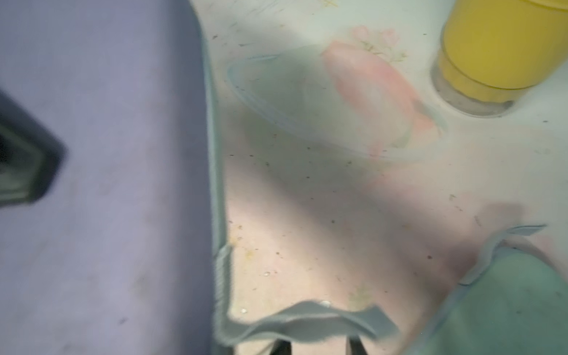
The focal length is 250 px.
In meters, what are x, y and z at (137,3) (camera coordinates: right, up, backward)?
(-0.049, 0.055, -0.095)

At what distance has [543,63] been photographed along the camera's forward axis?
0.621 ft

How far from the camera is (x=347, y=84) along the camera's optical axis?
1.001ft

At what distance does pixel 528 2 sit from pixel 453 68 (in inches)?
2.98

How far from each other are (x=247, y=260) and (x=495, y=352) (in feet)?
0.680

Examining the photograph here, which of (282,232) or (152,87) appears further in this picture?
(282,232)

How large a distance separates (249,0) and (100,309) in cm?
42.2

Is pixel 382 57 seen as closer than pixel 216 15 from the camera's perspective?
Yes

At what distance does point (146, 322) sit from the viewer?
71 millimetres

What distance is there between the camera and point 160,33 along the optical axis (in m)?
0.094

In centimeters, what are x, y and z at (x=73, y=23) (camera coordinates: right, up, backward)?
(-6.5, 4.5, -9.0)

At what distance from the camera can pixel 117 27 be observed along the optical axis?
0.092 m

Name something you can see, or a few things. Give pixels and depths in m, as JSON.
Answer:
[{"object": "mint green sleeve", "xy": [507, 333], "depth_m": 0.148}]

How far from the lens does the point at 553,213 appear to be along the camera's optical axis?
210mm

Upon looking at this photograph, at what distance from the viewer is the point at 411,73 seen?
0.979 ft

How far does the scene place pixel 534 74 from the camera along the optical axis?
0.653ft

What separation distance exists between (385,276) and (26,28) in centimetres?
24.7
